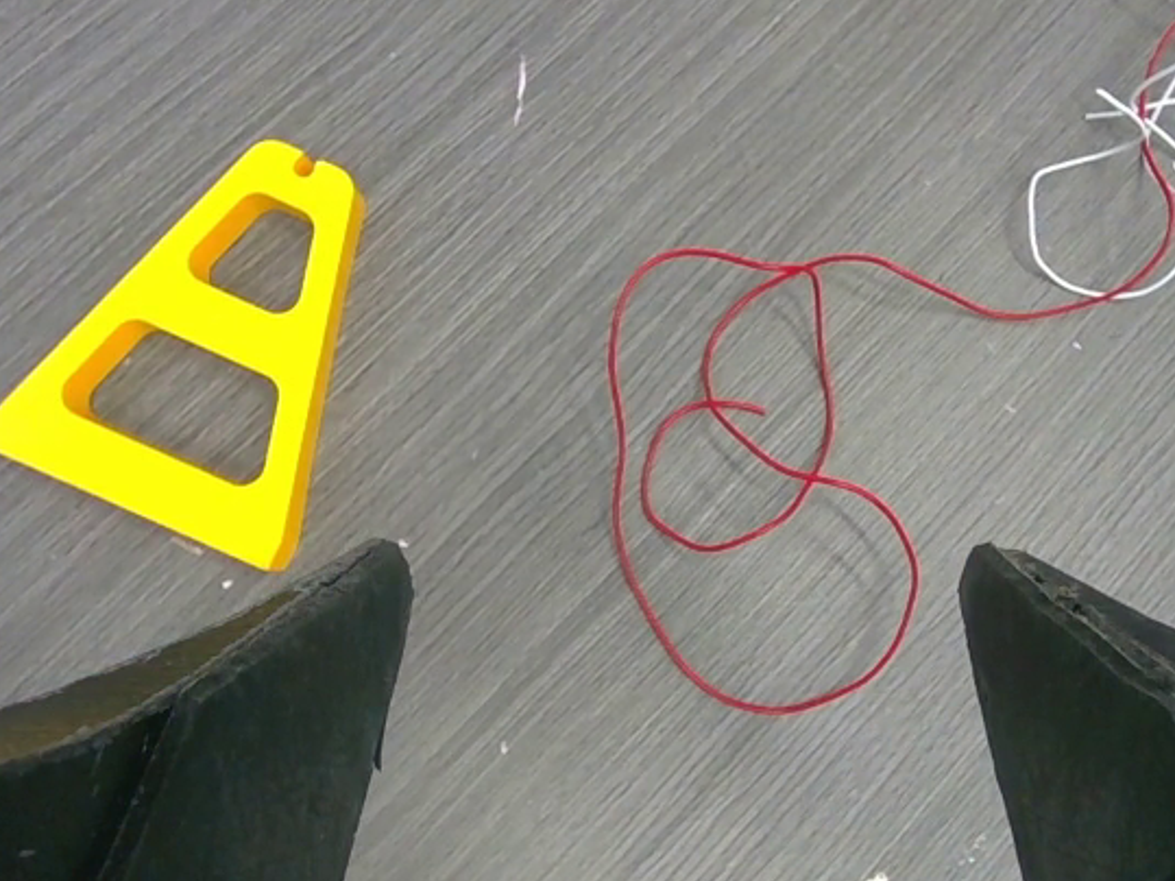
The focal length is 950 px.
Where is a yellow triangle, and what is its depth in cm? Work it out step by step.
Location: (46, 432)
Edges: (128, 512), (291, 148)
Size in the image = √((291 − 128)² + (512 − 148)²) = 399 px
Actual size ≈ 12.3 cm
Distance = focal length × actual size / size in the image = 950 × 12.3 / 399 = 29.3 cm
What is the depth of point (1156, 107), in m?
0.348
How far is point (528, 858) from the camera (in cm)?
29.6
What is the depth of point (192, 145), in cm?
31.2
